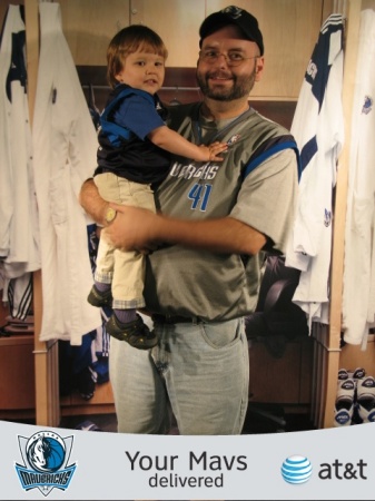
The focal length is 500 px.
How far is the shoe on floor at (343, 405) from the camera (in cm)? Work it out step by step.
Endpoints: (346, 379), (343, 426)
True size: about 13.4 cm
Apparent size = sqrt((346 - 343)^2 + (426 - 379)^2) = 47 px
Distance from the camera = focal length * true size / apparent size = 500 * 13.4 / 47 = 142.6 cm
